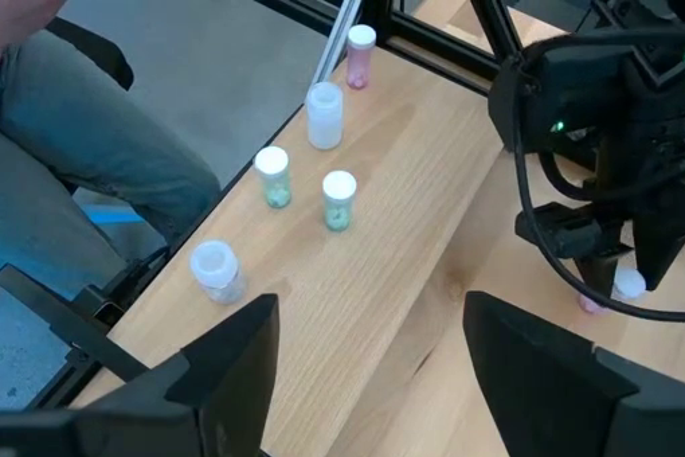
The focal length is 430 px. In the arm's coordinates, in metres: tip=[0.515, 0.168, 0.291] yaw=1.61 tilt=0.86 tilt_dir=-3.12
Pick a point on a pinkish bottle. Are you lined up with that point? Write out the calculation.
Pinkish bottle: pixel (630, 285)
Where the gripper would land if lowered vertically: (348, 425)
Offset right in the image ≈ 0.237 m
Offset up in the image ≈ 0.102 m
Image right, in the arm's axes = (cos(yaw), sin(yaw)) = (cos(1.61), sin(1.61)) = (-0.039, 0.999)
Image up, in the arm's axes = (-sin(yaw), cos(yaw)) = (-0.999, -0.039)
Move = offset right × image right + offset up × image up = 0.237 × (-0.039, 0.999) + 0.102 × (-0.999, -0.039) = (-0.111, 0.233) m
Target = tip + move = (0.515, 0.168) + (-0.111, 0.233) = (0.404, 0.401) m
Distance to move = √((-0.111)² + 0.233²) = 0.258 m
Lined up (within 0.02 m)? 0.258 ≥ 0.02, so no
